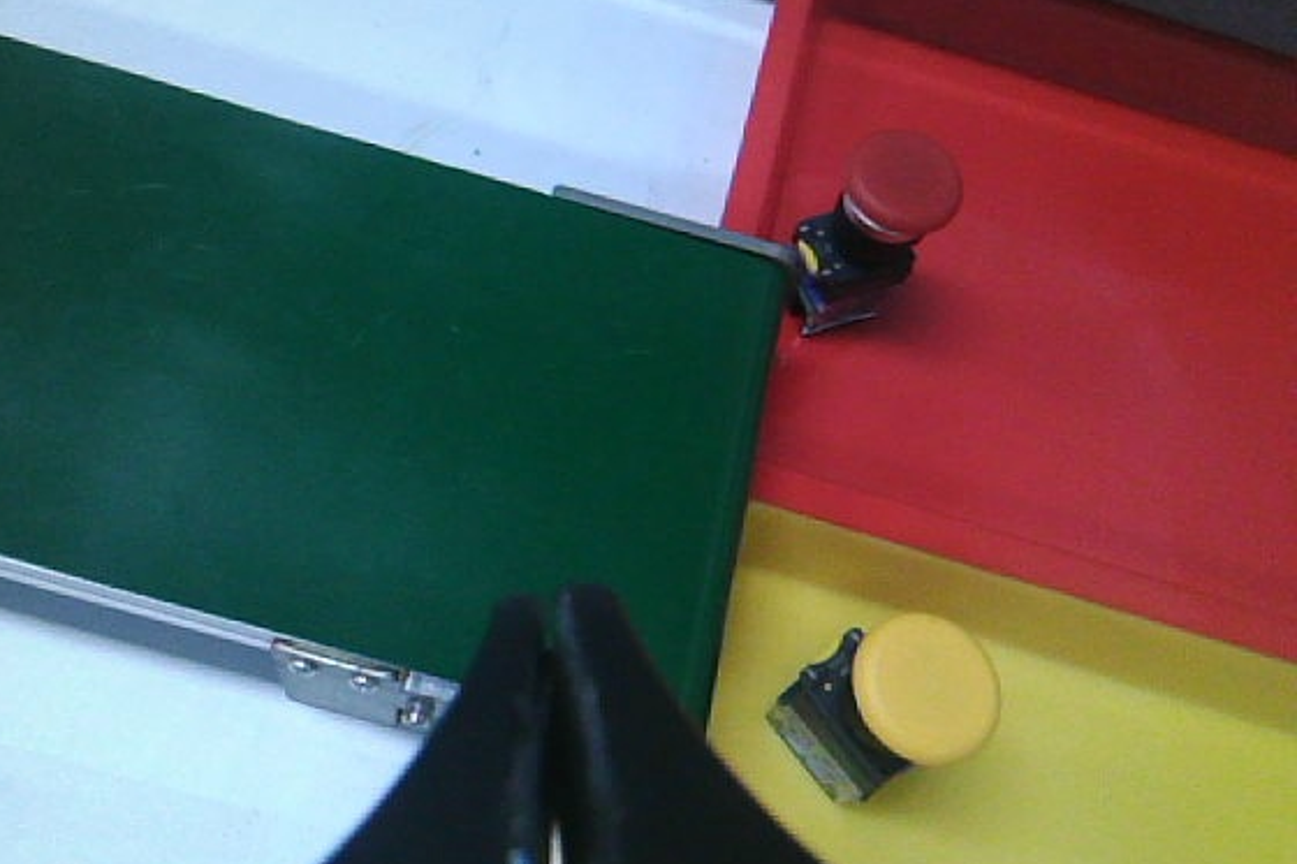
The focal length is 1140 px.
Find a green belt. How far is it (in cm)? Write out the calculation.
Position in the image: (230, 353)
Edges: (190, 607), (322, 134)
Span in the image = √((322 − 190)² + (607 − 134)²) = 491 px
True span ≈ 14.4 cm
Distance from the camera = focal length × true span / span in the image = 1140 × 14.4 / 491 = 33.4 cm
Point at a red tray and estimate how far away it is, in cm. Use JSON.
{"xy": [1115, 330], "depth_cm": 43.3}
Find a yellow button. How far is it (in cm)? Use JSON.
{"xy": [904, 700], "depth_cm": 28.7}
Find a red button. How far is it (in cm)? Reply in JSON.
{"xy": [881, 216], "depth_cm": 35.3}
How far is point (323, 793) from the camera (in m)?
0.334
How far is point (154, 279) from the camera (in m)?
0.318
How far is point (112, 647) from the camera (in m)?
0.344
